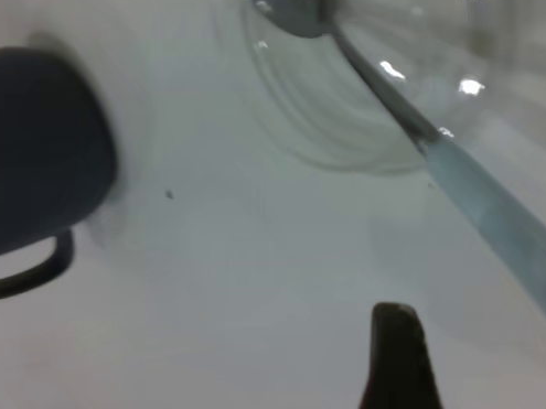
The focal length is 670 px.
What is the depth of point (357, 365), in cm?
25.6
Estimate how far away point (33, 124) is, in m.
0.292
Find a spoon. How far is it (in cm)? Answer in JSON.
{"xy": [419, 129], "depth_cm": 19.2}
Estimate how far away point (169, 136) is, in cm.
28.6
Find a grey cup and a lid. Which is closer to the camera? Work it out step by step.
Grey cup: at (17, 162), depth ≈ 28.4 cm
Lid: at (365, 30), depth ≈ 19.1 cm
Comparison: 19.1 < 28.4
Answer: lid
